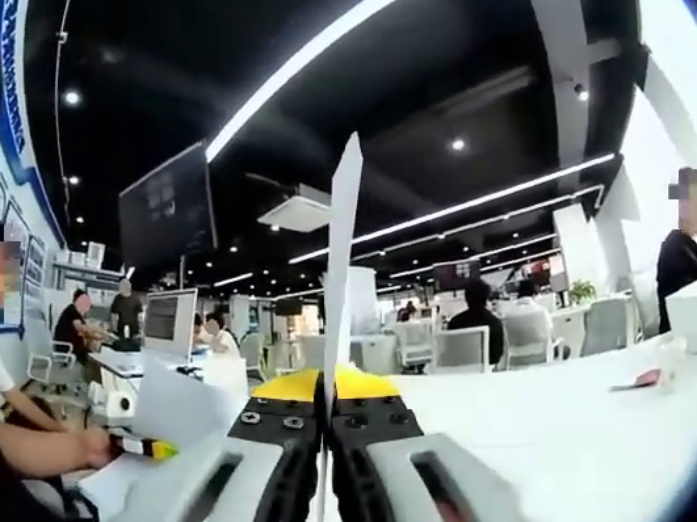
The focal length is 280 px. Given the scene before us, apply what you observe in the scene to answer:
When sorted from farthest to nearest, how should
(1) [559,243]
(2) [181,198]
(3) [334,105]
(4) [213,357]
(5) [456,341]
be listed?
(1) [559,243], (3) [334,105], (4) [213,357], (5) [456,341], (2) [181,198]

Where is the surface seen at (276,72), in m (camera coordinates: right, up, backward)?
(-0.452, 1.237, -1.464)

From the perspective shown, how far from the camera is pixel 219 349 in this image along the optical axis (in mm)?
2457

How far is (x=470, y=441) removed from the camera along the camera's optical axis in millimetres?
426

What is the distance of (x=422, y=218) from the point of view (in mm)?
4475

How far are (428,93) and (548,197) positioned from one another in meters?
3.786

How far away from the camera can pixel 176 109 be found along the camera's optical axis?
193.6 centimetres

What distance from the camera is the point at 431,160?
10.575 ft

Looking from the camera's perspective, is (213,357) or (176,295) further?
(213,357)

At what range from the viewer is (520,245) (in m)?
5.596

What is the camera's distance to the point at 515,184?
3.468m

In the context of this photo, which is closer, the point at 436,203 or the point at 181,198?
the point at 181,198

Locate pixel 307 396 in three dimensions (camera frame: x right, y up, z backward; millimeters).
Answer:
(-14, -50, -91)

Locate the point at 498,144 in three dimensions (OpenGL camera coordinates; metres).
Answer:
(1.913, 1.411, -2.884)

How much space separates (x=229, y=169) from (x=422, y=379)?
3.117 meters

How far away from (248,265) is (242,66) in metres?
4.262

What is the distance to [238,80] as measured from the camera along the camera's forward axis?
72.02 inches

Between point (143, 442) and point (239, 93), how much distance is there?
2534 mm

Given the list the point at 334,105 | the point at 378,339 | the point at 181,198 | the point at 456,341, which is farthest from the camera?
the point at 378,339

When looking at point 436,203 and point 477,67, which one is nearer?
point 477,67

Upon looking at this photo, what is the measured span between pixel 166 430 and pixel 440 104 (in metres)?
2.964

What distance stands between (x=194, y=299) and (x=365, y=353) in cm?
319.7

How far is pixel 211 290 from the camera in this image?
5439mm
